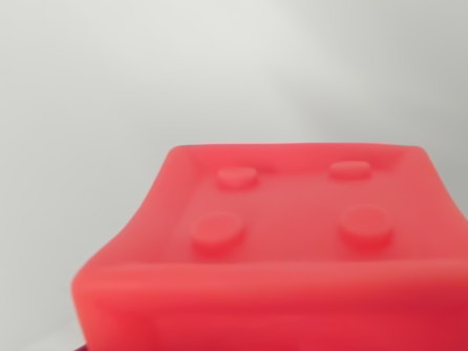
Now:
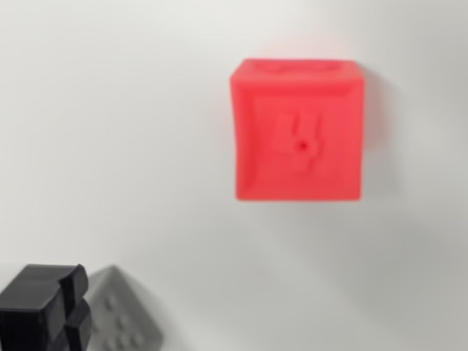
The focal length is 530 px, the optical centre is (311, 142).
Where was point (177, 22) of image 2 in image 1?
[148, 31]
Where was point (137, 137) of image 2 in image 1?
[104, 176]
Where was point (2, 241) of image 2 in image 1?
out of view
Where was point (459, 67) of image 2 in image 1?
out of view
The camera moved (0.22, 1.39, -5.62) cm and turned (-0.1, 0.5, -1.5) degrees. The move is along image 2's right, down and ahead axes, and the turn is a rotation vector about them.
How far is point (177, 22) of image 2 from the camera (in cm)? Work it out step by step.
Match in image 1: (148, 31)
Lens distortion: small
Corrected for the turn = (148, 31) rotated by (0.1, -0.5, 1.5) degrees = (146, 25)
Disparity in x = 146 - 177 = -31 px
Pixels from centre = 146 - 311 = -165 px
Depth = (focal length * move right - pixels from centre * move ahead) / disparity = (530 * 0.22 - (-165) * (-5.62)) / (-31) = (116.6 - 927.3) / (-31) = -810.7 / (-31) = 26.2 cm
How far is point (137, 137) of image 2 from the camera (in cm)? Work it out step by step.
Match in image 1: (104, 176)
Lens distortion: small
Corrected for the turn = (104, 176) rotated by (0.1, -0.5, 1.5) degrees = (98, 170)
Disparity in x = 98 - 137 = -39 px
Pixels from centre = 98 - 311 = -213 px
Depth = (focal length * move right - pixels from centre * move ahead) / disparity = (530 * 0.22 - (-213) * (-5.62)) / (-39) = (116.6 - 1197.06) / (-39) = -1080.46 / (-39) = 27.7 cm
